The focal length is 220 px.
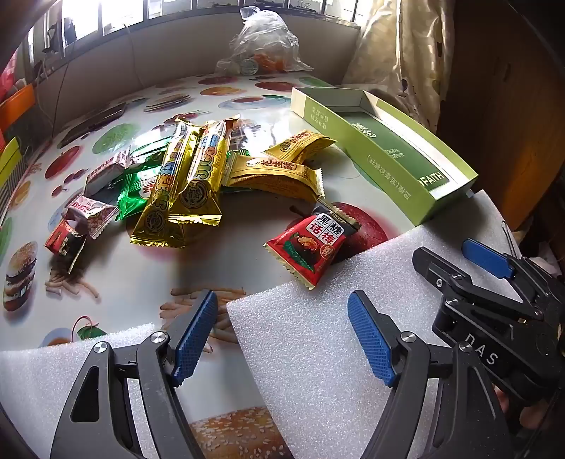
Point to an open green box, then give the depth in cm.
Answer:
(388,165), 17.3 cm

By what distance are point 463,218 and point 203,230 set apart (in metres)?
0.257

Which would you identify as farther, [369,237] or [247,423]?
[369,237]

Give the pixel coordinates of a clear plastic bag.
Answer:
[263, 42]

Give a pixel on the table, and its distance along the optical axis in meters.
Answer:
[176, 272], 0.129 meters

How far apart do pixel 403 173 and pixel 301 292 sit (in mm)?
133

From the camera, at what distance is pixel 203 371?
96 mm

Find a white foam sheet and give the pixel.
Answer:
[317, 335]

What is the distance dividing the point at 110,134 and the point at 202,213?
295 mm

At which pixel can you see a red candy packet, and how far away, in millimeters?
(311, 247), 132 millimeters

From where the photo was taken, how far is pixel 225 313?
117mm

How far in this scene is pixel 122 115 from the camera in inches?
11.15

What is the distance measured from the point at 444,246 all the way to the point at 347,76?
739 mm

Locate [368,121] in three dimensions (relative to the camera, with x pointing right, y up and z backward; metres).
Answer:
(0.137, 0.180, -0.284)

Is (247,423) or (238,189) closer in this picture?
(247,423)

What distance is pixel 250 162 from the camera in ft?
0.546

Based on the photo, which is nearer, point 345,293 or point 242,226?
point 345,293

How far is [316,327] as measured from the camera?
0.112m

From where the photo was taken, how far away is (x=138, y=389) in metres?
0.079

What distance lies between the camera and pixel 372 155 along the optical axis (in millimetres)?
187

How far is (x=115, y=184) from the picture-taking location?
6.60 inches

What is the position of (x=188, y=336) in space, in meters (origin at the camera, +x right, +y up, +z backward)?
(-0.037, -0.039, -0.074)
